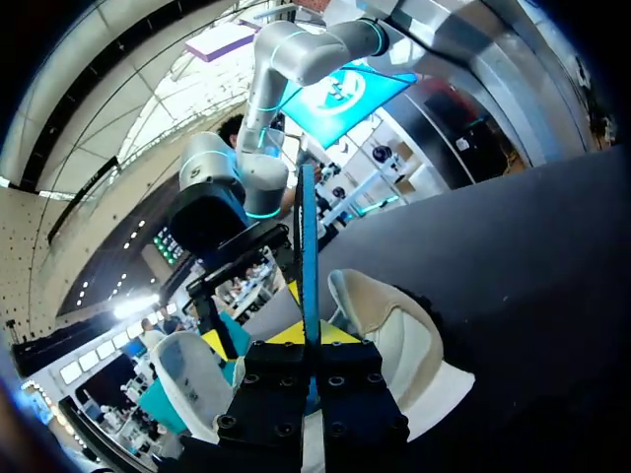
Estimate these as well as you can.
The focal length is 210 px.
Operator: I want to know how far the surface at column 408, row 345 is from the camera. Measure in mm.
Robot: 92 millimeters
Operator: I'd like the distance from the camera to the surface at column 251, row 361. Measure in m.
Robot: 0.069 meters
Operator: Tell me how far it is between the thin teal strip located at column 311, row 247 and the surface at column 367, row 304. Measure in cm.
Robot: 4.2 centimeters
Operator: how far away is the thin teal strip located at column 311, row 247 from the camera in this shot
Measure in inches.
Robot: 3.9 inches
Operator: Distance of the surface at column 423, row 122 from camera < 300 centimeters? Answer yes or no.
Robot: yes
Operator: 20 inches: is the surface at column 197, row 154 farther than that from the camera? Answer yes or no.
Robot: no
